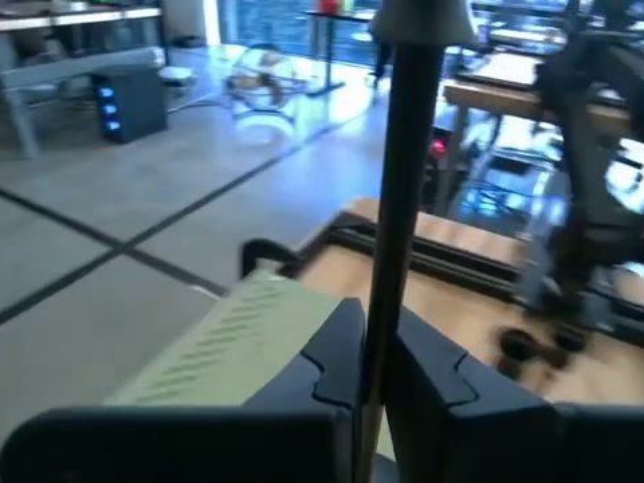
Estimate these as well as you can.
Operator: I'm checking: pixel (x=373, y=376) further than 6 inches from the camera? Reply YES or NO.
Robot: NO
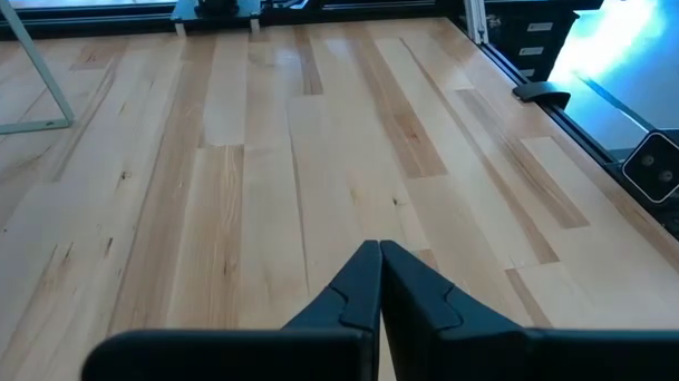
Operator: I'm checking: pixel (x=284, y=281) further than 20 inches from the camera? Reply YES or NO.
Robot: NO
